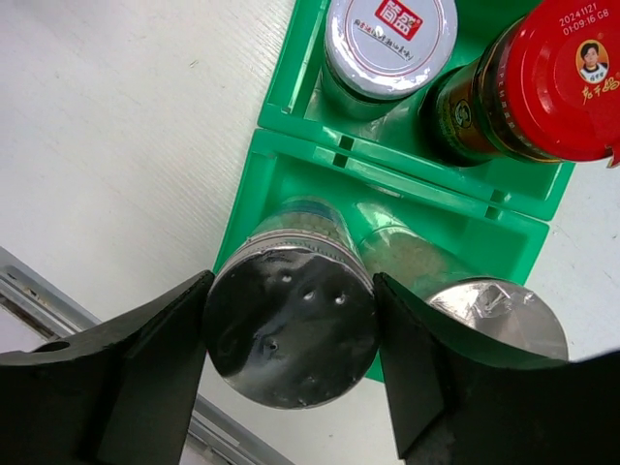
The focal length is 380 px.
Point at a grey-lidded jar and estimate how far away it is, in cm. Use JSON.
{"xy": [386, 46], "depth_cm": 17.6}
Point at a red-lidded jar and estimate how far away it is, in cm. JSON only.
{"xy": [537, 99], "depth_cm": 14.2}
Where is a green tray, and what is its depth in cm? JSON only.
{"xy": [519, 193], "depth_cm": 20.8}
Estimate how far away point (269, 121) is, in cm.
23.3
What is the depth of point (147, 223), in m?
0.29
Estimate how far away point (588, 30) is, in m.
0.14
